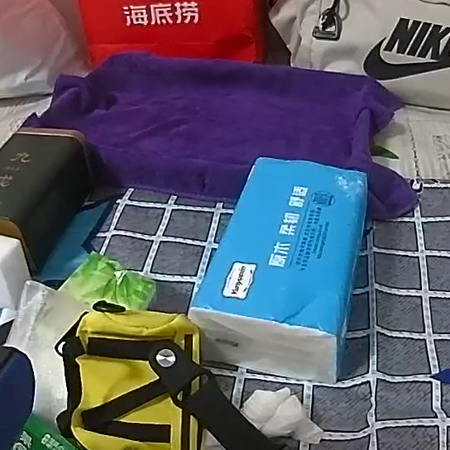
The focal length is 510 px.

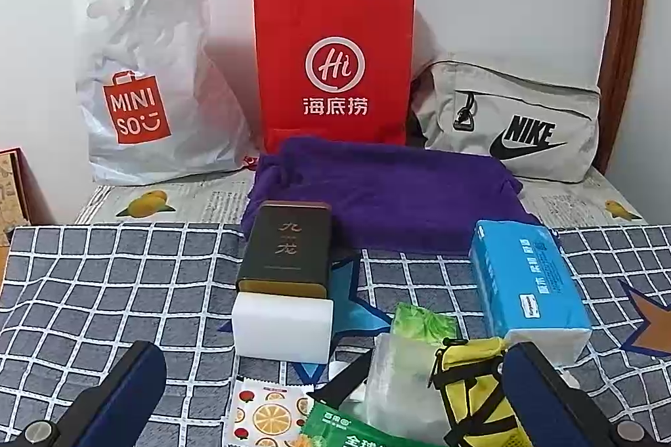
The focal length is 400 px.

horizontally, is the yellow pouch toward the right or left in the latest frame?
right
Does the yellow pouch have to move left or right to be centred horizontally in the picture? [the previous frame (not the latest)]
right
